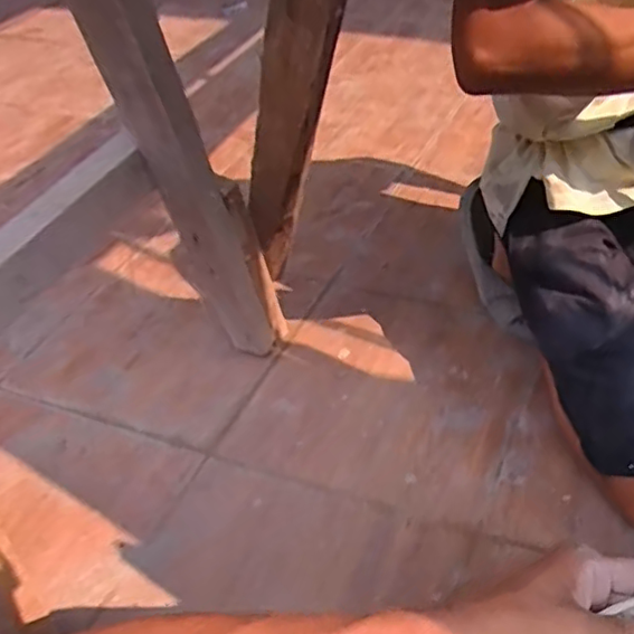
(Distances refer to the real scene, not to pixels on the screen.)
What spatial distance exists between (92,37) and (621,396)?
607 millimetres

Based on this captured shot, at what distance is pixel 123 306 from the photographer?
1142mm

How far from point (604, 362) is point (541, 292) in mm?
114

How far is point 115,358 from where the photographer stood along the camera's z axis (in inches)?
41.67

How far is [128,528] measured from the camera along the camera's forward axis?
0.828 m

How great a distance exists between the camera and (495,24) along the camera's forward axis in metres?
0.563

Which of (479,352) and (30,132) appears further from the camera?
(30,132)

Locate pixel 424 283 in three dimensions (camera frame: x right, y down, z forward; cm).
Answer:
(18.7, -5.2, 108.1)

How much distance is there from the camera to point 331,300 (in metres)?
1.093

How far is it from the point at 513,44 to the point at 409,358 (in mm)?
492

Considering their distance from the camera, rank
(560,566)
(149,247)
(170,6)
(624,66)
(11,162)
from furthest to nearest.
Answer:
1. (170,6)
2. (11,162)
3. (149,247)
4. (624,66)
5. (560,566)

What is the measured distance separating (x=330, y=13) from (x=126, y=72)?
0.201 m

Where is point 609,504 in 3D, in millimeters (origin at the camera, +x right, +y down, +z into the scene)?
(357, 229, 704)

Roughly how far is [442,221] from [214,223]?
0.544 meters

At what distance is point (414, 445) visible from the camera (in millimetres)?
838

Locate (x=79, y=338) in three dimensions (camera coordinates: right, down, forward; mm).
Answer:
(-369, 45, 1107)

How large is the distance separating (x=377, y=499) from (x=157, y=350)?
0.458 meters

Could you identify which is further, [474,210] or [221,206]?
[474,210]

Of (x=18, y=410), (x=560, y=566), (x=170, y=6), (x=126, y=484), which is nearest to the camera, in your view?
(x=560, y=566)

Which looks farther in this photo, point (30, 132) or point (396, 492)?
point (30, 132)

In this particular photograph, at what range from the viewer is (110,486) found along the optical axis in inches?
34.54

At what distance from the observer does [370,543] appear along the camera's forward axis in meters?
0.745

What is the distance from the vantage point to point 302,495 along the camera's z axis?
813 mm
